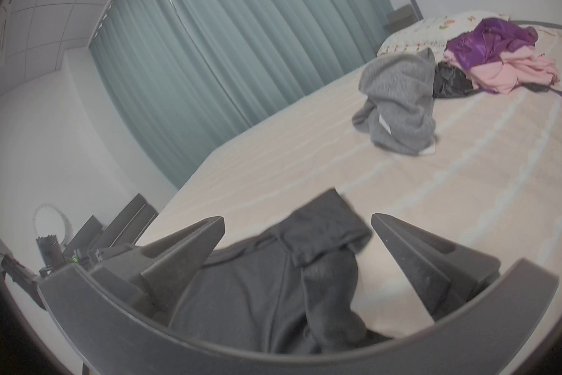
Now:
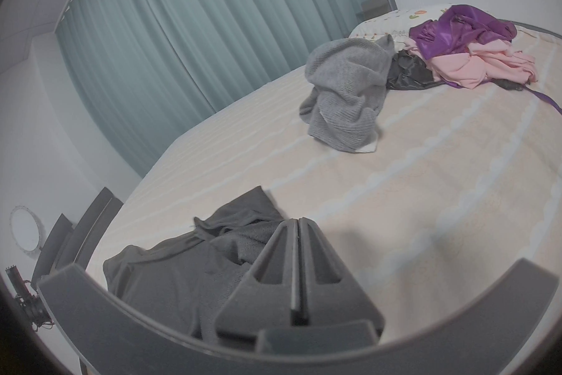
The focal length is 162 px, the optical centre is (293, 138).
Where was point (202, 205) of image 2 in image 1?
[262, 210]
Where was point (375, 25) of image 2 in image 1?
[406, 37]
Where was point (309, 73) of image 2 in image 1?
[365, 86]
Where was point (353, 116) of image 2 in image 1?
[417, 123]
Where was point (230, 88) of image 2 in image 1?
[264, 102]
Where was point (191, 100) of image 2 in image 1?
[227, 114]
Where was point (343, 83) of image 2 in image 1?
[403, 94]
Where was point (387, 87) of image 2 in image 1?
[433, 96]
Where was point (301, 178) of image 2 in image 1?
[372, 180]
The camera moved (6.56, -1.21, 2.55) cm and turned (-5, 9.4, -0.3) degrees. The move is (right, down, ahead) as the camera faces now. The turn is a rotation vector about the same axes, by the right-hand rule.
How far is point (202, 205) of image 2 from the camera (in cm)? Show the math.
Match in image 1: (262, 210)
Lens distortion: too large to triangulate
Depth ≈ 26.1 cm
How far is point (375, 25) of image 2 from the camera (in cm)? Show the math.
Match in image 1: (406, 37)
Lens distortion: too large to triangulate
Depth ≈ 66.1 cm
